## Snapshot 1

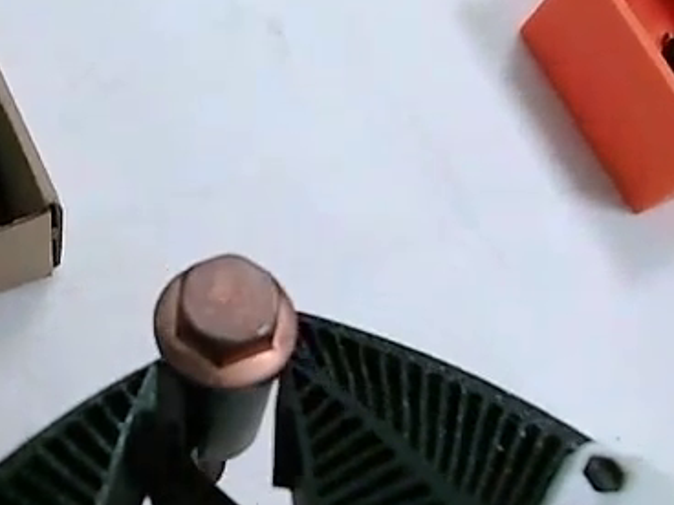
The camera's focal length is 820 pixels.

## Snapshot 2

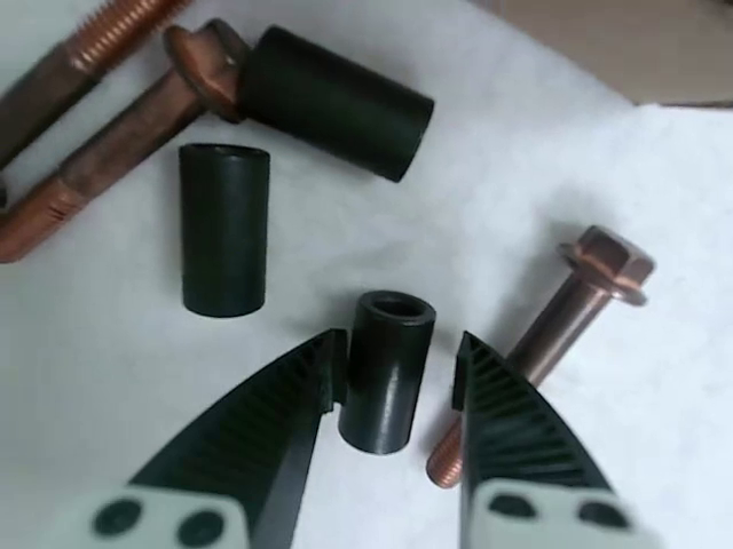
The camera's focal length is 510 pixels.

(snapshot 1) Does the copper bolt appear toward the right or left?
Left.
